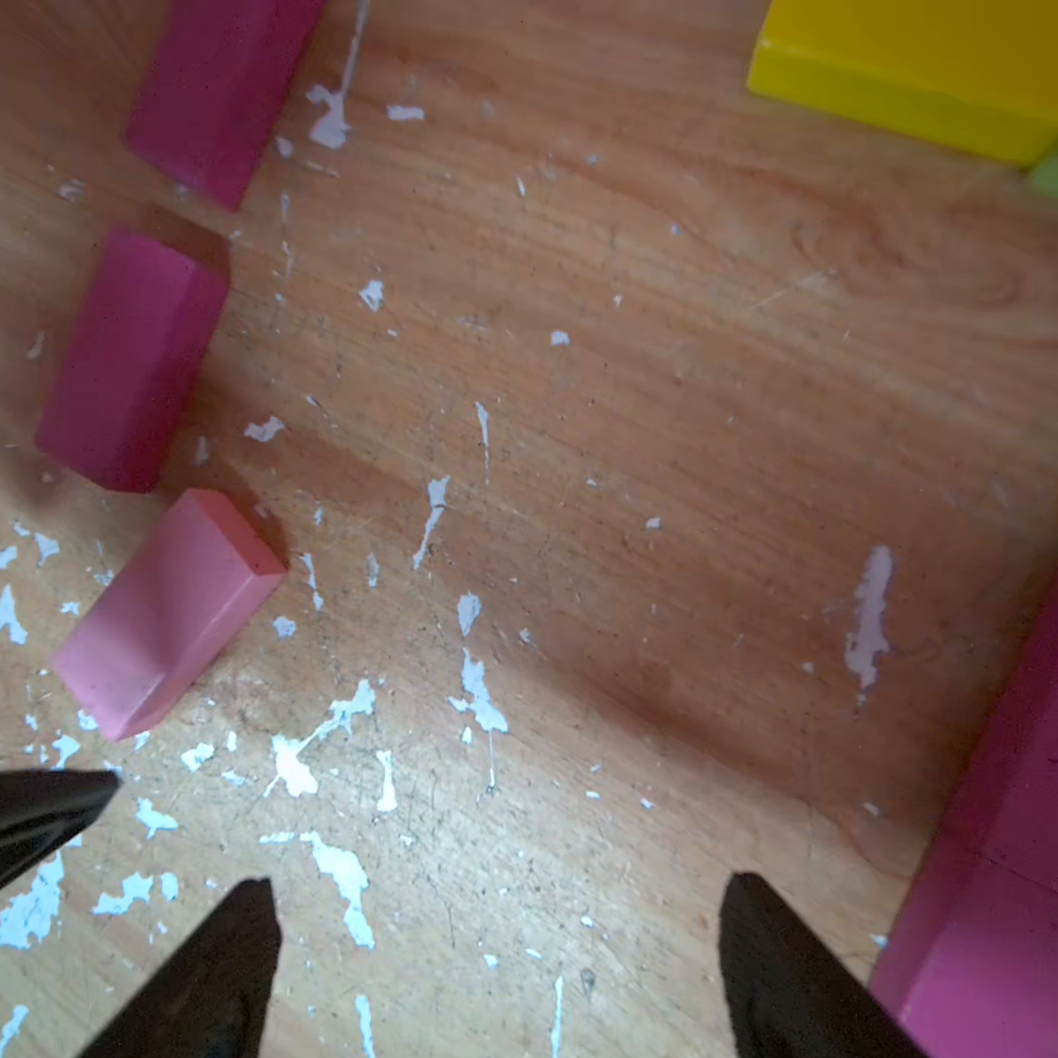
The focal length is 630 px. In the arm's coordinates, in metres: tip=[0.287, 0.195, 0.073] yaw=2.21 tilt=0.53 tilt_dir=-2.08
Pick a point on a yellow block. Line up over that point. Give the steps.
Yellow block: pixel (975, 76)
Where the gripper would land: (565, 780)
Offset right in the picture ≈ 0.081 m
Offset up in the picture ≈ 0.137 m
Picture right, in the arm's axes = (cos(yaw), sin(yaw)) = (cos(2.21), sin(2.21)) = (-0.597, 0.803)
Picture up, in the arm's axes = (-sin(yaw), cos(yaw)) = (-0.803, -0.597)
Move = offset right × picture right + offset up × picture up = 0.081 × (-0.597, 0.803) + 0.137 × (-0.803, -0.597) = (-0.158, -0.017) m
Target = tip + move = (0.287, 0.195) + (-0.158, -0.017) = (0.129, 0.178) m
Length of the move = √((-0.158)² + (-0.017)²) = 0.159 m
Already lined up (within 0.02 m)? 0.159 ≥ 0.02, so no
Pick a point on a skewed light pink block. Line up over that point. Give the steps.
Skewed light pink block: pixel (203, 574)
Where the gripper would land: (565, 780)
Offset right in the picture ≈ -0.092 m
Offset up in the picture ≈ 0.046 m
Picture right, in the arm's axes = (cos(yaw), sin(yaw)) = (cos(2.21), sin(2.21)) = (-0.597, 0.803)
Picture up, in the arm's axes = (-sin(yaw), cos(yaw)) = (-0.803, -0.597)
Move = offset right × picture right + offset up × picture up = -0.092 × (-0.597, 0.803) + 0.046 × (-0.803, -0.597) = (0.018, -0.101) m
Target = tip + move = (0.287, 0.195) + (0.018, -0.101) = (0.305, 0.094) m
Length of the move = √(0.018² + (-0.101)²) = 0.103 m
Already lined up (within 0.02 m)? 0.103 ≥ 0.02, so no
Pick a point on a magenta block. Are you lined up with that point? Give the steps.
Magenta block: pixel (229, 49)
Where the gripper would land: (565, 780)
Offset right in the picture ≈ -0.084 m
Offset up in the picture ≈ 0.169 m
Picture right, in the arm's axes = (cos(yaw), sin(yaw)) = (cos(2.21), sin(2.21)) = (-0.597, 0.803)
Picture up, in the arm's axes = (-sin(yaw), cos(yaw)) = (-0.803, -0.597)
Move = offset right × picture right + offset up × picture up = -0.084 × (-0.597, 0.803) + 0.169 × (-0.803, -0.597) = (-0.086, -0.168) m
Target = tip + move = (0.287, 0.195) + (-0.086, -0.168) = (0.201, 0.027) m
Length of the move = √((-0.086)² + (-0.168)²) = 0.189 m
Lined up (within 0.02 m)? 0.189 ≥ 0.02, so no
